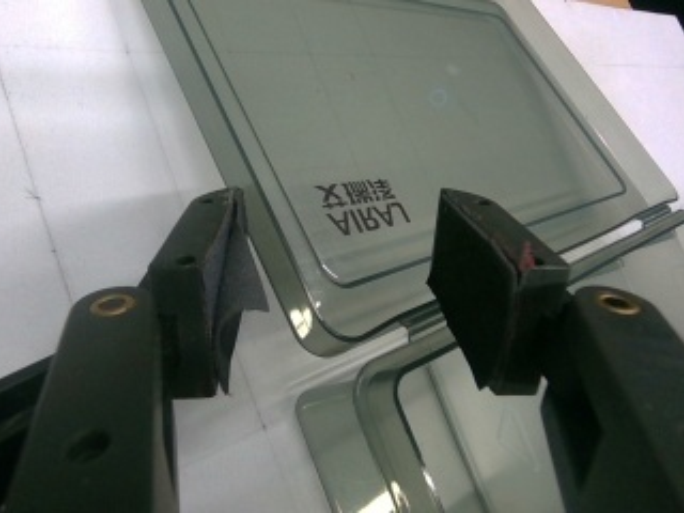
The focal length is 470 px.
The z-distance from the camera to the surface at column 407, row 452 is 0.079 m.
The surface at column 67, row 28 appears at a camera distance of 0.113 m.
Looking through the camera, the surface at column 201, row 120 is about 0.123 m away.
